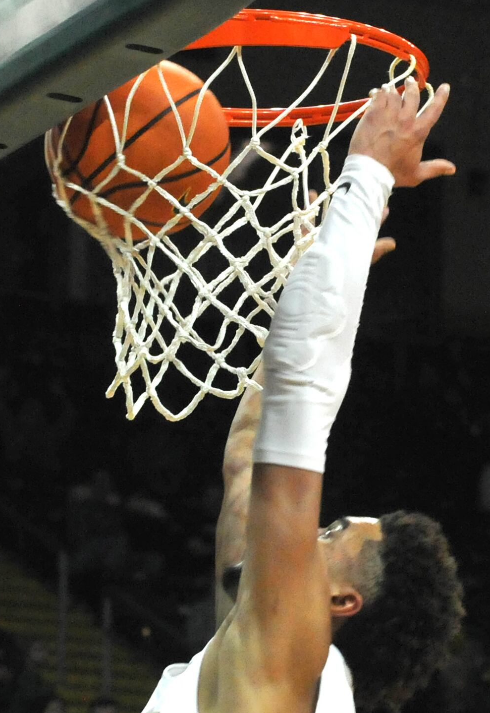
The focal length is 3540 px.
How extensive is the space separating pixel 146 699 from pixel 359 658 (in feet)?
55.1

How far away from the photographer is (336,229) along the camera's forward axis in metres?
4.59

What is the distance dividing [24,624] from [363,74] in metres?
4.54

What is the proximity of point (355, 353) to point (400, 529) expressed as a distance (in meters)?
21.5

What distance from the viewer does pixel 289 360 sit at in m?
4.43

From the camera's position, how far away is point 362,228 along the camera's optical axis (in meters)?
4.61

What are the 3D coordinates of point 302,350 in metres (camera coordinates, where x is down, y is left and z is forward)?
(-0.01, -0.07, 4.43)

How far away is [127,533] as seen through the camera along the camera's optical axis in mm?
23071

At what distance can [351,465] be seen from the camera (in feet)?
82.2

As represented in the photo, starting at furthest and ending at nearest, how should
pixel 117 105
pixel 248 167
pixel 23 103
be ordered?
pixel 248 167
pixel 117 105
pixel 23 103

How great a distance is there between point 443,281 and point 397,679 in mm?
22034

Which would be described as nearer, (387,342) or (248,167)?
(248,167)

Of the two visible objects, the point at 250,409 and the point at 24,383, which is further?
the point at 24,383

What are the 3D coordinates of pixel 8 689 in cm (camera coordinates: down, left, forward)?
(162, 115, 1725)

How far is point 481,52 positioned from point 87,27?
70.7 ft

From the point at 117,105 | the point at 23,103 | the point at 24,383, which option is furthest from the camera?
the point at 24,383

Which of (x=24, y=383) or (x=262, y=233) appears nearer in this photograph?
(x=262, y=233)

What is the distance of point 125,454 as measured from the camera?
24103mm

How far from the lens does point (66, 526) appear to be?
906 inches

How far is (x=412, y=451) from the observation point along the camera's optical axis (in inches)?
1010

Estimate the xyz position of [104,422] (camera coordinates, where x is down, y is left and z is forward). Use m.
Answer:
(0.45, 0.97, 24.32)

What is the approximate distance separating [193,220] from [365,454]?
1951cm

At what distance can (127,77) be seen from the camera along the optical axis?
181 inches
